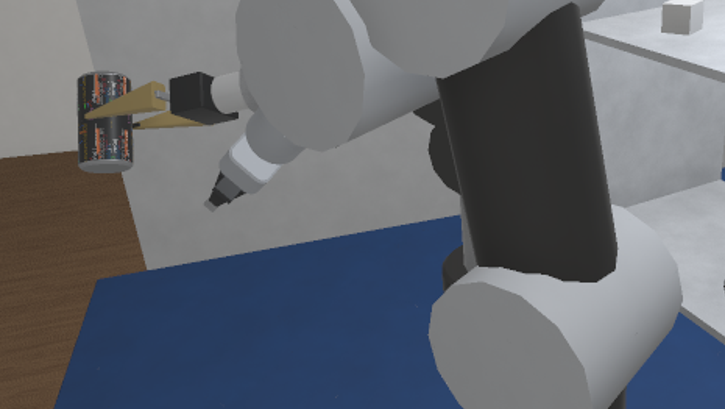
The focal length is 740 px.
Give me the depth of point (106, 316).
32.2 inches
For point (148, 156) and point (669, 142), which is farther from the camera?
point (148, 156)
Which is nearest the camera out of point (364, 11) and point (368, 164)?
point (364, 11)
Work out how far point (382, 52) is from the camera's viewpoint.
13.9 inches
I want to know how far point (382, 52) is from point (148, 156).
34.0 inches
